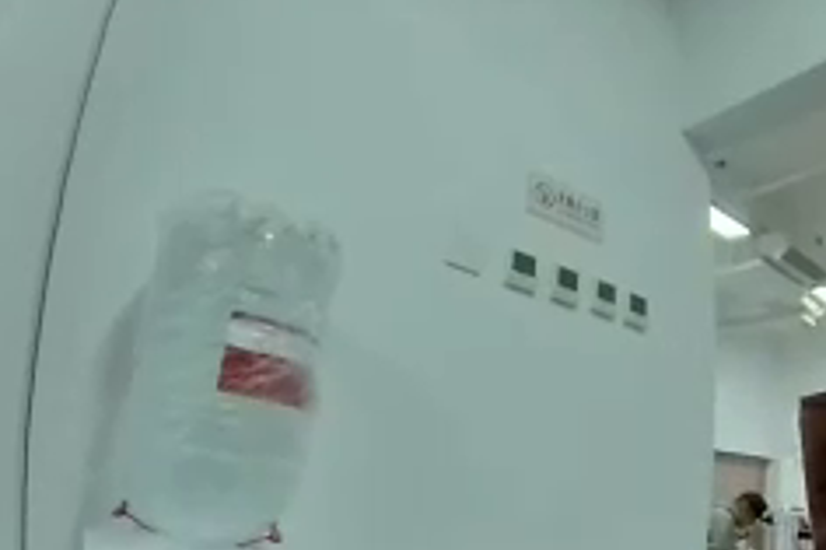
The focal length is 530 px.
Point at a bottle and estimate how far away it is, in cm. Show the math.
Position in the image: (229, 331)
Edge pixels: (135, 356), (314, 387)
Span in the image = sqrt((314 - 135)^2 + (387 - 356)^2) = 182 px
Real span ≈ 22.7 cm
Depth = focal length * real span / span in the image = 530 * 22.7 / 182 = 66.1 cm
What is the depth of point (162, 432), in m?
0.573
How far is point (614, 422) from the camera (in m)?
1.213
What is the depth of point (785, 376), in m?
4.688
